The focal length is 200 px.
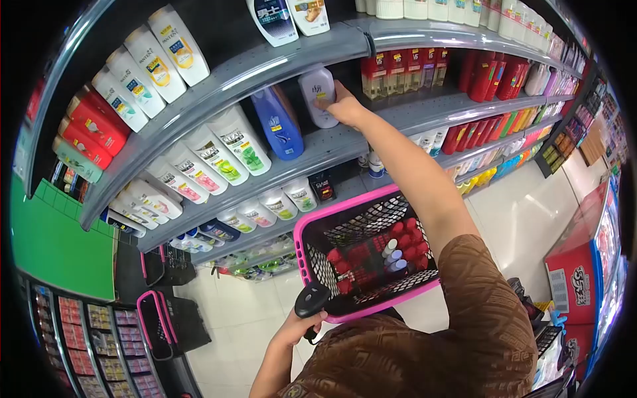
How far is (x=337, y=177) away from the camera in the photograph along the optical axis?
836 millimetres

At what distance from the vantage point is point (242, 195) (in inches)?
20.51

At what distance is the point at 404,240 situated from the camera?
84.1 cm

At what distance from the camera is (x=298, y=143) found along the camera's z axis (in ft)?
1.559

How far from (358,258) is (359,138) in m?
0.702

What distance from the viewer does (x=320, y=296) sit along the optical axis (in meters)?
0.424

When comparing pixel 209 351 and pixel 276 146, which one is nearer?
pixel 276 146

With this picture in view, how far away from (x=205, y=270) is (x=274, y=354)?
1623mm

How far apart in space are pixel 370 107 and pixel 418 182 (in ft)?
1.144

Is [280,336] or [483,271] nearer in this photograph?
[483,271]

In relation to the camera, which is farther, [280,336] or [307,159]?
[307,159]

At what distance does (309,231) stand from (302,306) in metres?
0.363

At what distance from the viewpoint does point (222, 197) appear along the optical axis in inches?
20.45

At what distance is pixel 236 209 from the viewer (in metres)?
0.658

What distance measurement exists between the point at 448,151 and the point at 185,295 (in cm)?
241.1

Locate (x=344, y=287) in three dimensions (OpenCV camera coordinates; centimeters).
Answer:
(9.5, 32.3, 80.8)

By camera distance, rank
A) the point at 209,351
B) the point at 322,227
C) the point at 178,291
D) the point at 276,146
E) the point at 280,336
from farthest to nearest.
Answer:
the point at 178,291
the point at 209,351
the point at 322,227
the point at 276,146
the point at 280,336

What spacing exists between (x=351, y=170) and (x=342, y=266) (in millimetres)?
404

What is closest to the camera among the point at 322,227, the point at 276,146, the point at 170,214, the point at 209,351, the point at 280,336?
the point at 280,336

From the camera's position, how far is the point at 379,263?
990 millimetres

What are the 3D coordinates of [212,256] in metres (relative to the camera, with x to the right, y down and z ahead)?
(-0.543, 0.227, 0.884)

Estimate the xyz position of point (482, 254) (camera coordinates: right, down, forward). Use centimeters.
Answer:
(21.8, 6.0, 20.9)

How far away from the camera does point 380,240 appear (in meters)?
1.054
